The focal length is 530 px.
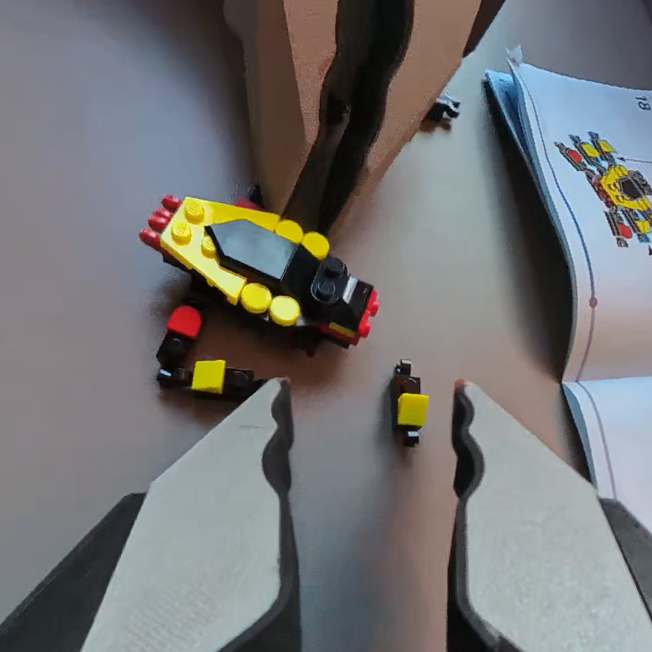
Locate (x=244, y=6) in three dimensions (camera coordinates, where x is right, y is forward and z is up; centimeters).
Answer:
(-1.8, 15.1, 7.4)

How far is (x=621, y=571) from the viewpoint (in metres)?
0.069

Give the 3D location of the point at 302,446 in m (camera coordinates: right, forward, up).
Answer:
(-0.006, 0.151, -0.037)

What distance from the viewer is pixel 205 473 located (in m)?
0.097

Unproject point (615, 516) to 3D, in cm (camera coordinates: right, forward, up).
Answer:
(4.9, 8.0, -3.2)

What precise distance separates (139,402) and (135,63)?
0.380 feet

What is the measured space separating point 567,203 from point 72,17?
173 millimetres

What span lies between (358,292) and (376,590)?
8.4cm

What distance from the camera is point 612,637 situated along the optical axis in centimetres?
5.9

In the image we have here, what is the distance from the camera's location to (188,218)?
0.152 meters

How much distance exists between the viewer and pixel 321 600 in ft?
0.433

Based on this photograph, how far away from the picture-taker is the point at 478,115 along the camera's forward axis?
22.0 cm

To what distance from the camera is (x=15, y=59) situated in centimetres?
19.3

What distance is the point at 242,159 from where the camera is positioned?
0.192 m

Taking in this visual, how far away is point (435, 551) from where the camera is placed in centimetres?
14.2
